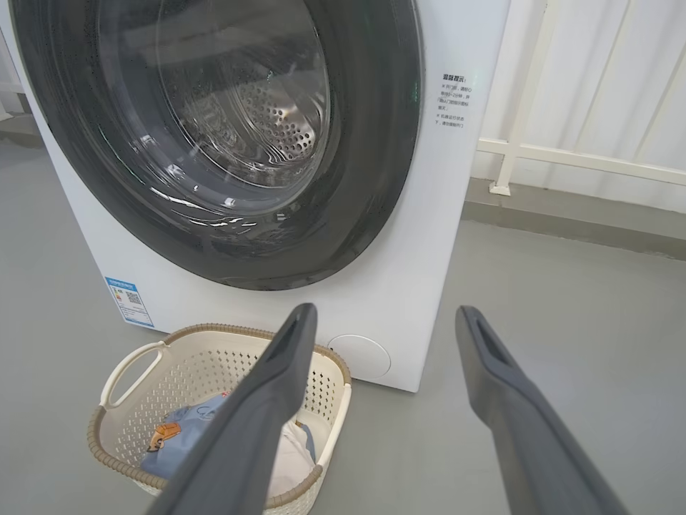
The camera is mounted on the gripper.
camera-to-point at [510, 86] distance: 39.0 inches
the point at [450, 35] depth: 11.7 inches
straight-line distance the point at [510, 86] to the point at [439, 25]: 33.8 inches
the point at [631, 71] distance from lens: 34.5 inches
